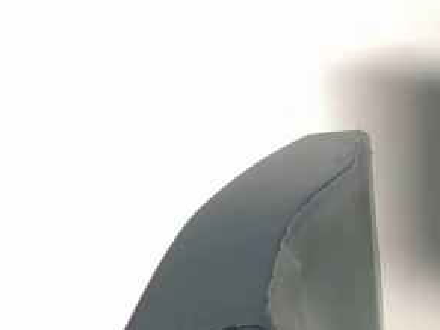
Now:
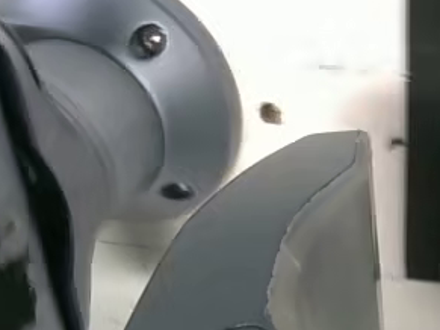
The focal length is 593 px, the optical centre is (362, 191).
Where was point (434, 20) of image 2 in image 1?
out of view
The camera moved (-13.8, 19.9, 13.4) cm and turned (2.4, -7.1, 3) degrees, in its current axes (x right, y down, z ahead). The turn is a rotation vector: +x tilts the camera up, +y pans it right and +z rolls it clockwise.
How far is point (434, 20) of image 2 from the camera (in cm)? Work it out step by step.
In image 1: out of view, so can't triangulate
Depth ≈ 19.8 cm
